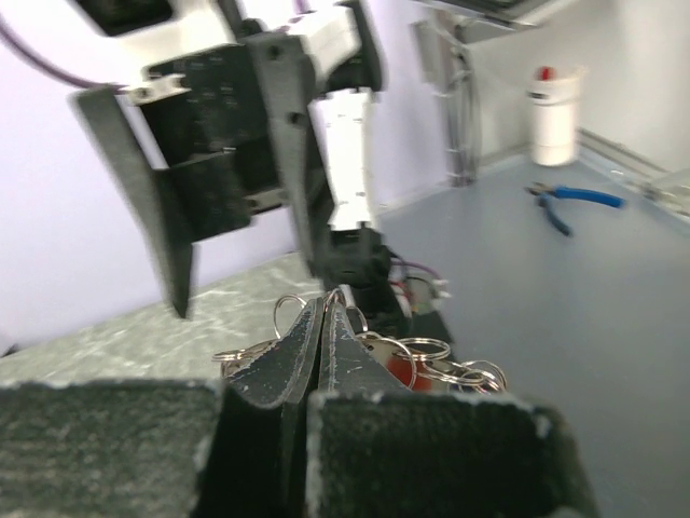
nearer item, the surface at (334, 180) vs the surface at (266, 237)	the surface at (334, 180)
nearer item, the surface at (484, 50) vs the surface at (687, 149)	the surface at (484, 50)
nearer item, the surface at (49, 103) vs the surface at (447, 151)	the surface at (49, 103)
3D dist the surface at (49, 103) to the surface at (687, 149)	1.40 m
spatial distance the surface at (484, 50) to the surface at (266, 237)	0.58 m
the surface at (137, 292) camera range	0.89 m
